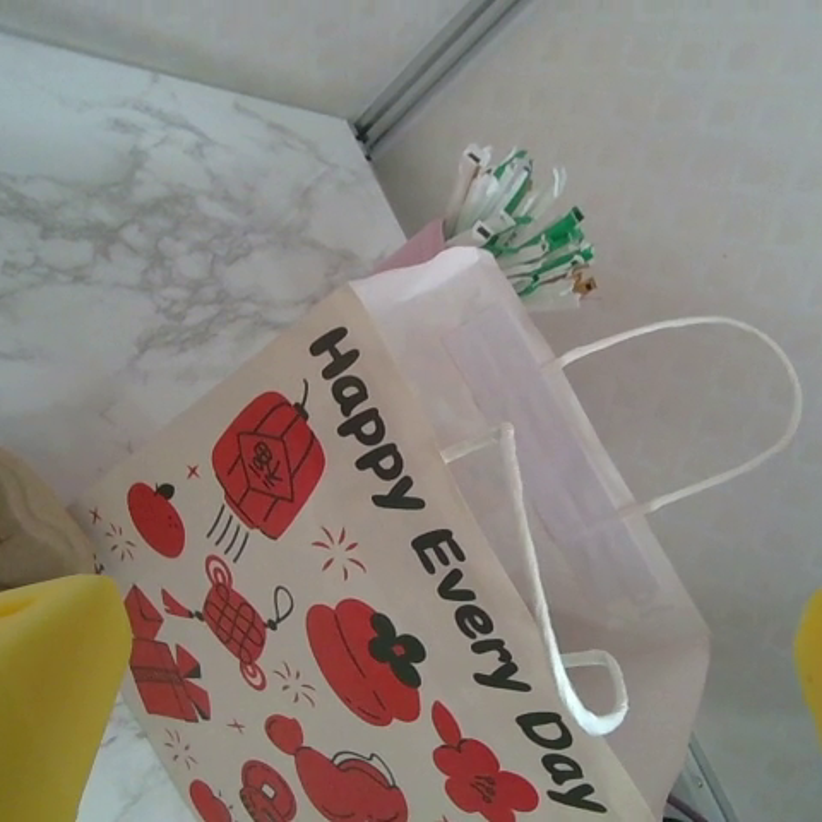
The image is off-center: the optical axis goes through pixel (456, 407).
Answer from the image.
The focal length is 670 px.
Question: how far is the white handle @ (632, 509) from the camera along each axis (x right, y down, z forward)? give three numbers in inches.
Answer: [3.2, 1.9, 12.3]

